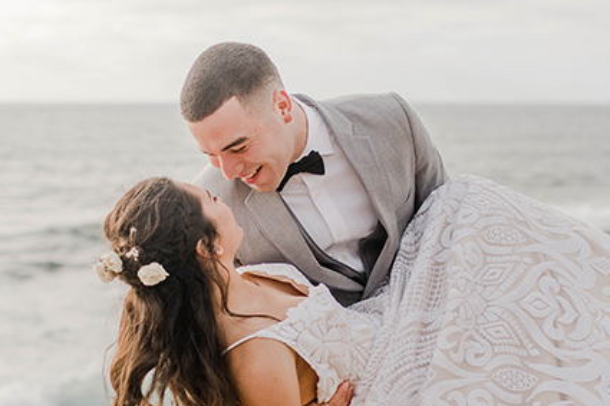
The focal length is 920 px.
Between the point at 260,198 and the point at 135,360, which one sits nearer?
the point at 135,360

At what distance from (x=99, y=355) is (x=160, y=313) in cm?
801

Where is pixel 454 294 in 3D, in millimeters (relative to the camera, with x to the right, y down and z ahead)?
(418, 258, 2550)

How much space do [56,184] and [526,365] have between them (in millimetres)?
27140

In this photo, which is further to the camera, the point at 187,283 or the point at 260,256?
the point at 260,256

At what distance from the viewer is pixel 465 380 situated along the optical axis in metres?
2.41

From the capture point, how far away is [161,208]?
2.53 meters

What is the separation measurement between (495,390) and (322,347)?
48cm

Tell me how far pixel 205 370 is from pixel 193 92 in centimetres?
86

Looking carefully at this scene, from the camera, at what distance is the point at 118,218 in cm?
255

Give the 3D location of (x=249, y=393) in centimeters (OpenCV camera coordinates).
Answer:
(-15, 50, 239)

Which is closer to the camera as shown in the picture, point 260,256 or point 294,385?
point 294,385

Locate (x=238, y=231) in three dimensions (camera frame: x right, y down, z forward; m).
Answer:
(-0.19, 0.09, 2.67)

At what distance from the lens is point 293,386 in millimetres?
2377

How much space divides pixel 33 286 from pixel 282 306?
41.0 ft

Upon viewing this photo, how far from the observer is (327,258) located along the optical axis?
3.02 metres

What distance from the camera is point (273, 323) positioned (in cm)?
252

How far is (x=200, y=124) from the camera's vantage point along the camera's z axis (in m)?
2.78

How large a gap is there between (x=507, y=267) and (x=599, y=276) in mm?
273

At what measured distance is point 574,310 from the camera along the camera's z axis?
2.55 meters

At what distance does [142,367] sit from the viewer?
2.48 metres
